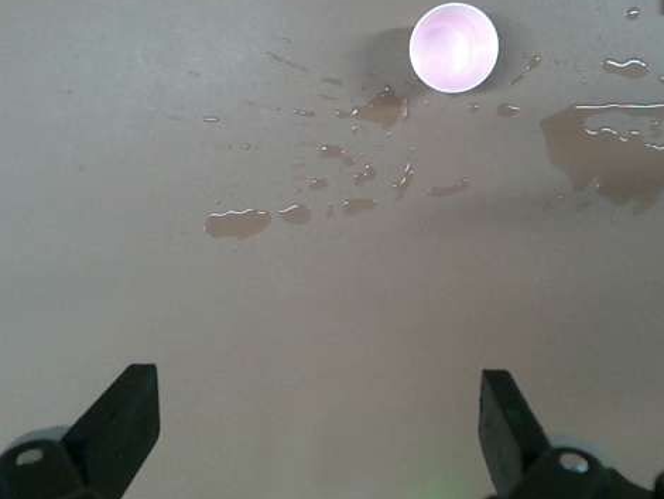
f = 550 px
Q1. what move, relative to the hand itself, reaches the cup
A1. Right 99 millimetres, up 166 millimetres and forward 352 millimetres.

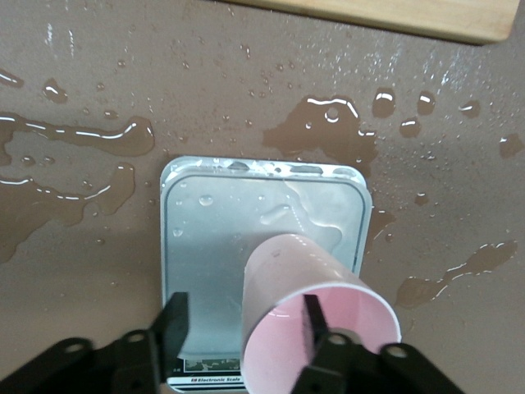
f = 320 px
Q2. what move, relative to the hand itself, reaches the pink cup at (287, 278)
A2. Right 21 millimetres, up 26 millimetres and back 11 millimetres.

